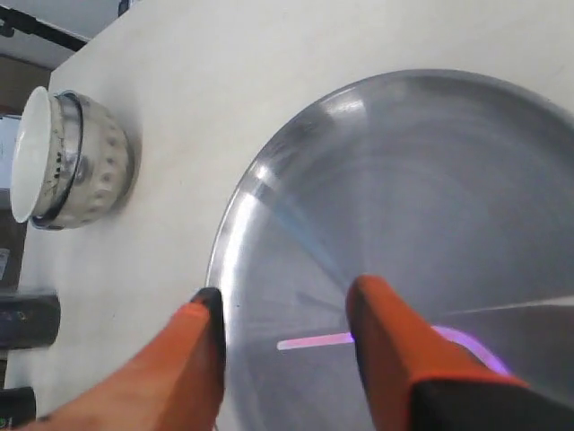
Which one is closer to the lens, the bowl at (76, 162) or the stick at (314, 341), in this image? The stick
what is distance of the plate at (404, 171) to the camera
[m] 0.23 m
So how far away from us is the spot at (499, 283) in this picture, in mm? 195 mm
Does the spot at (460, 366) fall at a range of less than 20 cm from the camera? Yep
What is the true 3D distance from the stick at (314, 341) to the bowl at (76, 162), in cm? 27 cm
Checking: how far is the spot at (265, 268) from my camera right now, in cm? 29 cm
